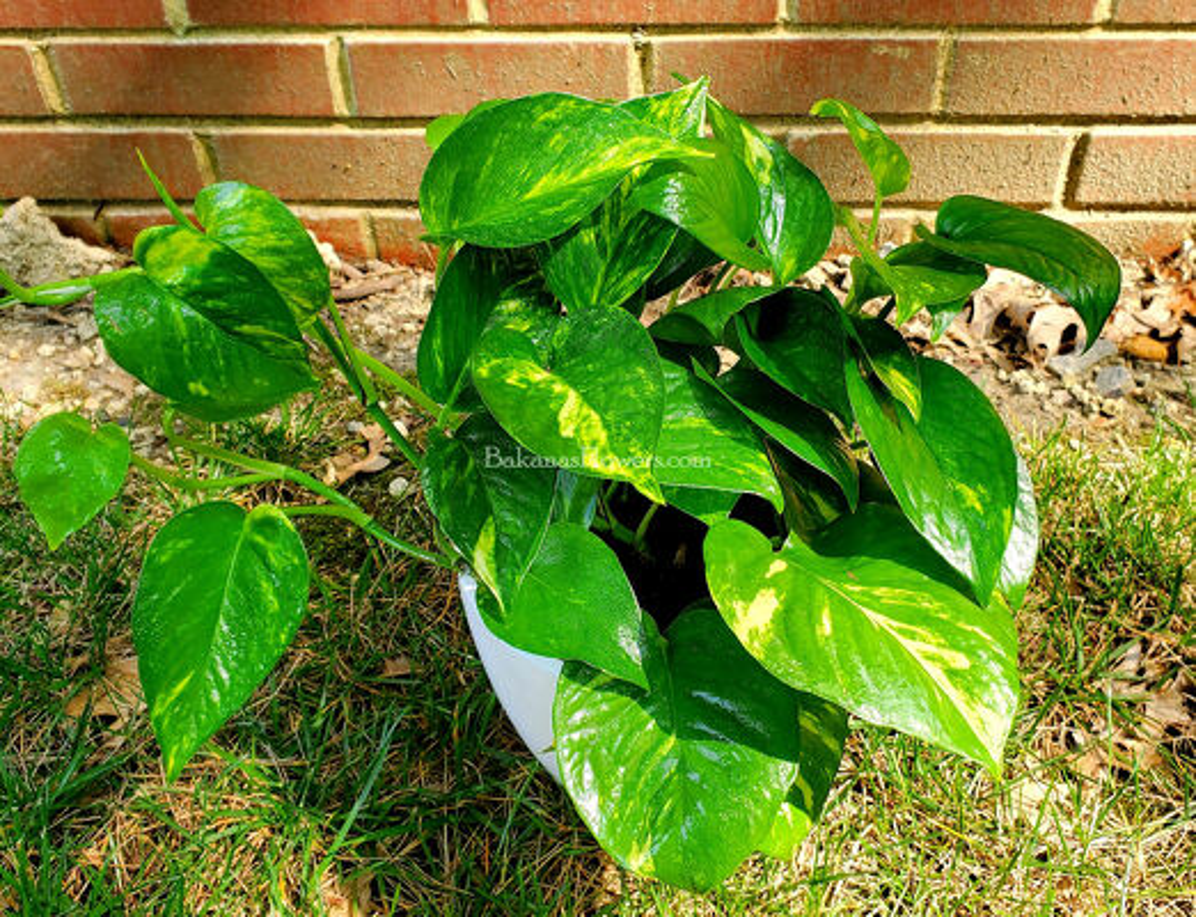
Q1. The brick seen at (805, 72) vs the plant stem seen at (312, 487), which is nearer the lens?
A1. plant stem

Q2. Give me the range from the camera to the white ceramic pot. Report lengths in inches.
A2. 27.7

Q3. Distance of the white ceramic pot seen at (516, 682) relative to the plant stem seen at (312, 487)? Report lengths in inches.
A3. 5.2

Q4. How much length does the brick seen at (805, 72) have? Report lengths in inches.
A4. 7.6

